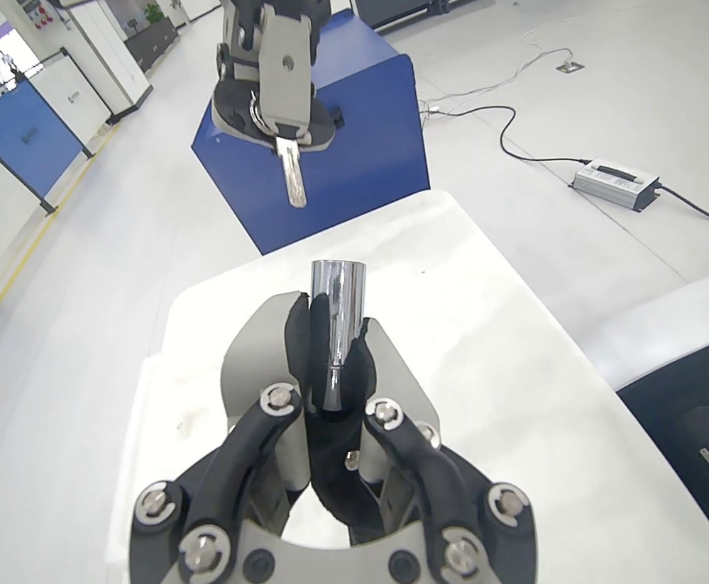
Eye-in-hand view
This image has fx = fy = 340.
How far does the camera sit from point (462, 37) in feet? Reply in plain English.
Looks like 9.8ft.
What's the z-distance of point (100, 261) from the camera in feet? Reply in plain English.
It's 7.6ft away.
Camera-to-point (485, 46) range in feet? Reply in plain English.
That's 8.9ft.
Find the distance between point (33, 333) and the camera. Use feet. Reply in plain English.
Looks like 6.5ft.
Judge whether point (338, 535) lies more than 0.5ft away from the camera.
yes
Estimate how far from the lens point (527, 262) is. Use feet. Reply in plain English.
Close to 4.1ft.
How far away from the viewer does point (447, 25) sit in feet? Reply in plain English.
The depth is 10.9ft.
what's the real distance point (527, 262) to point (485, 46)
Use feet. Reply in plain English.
It's about 7.6ft.
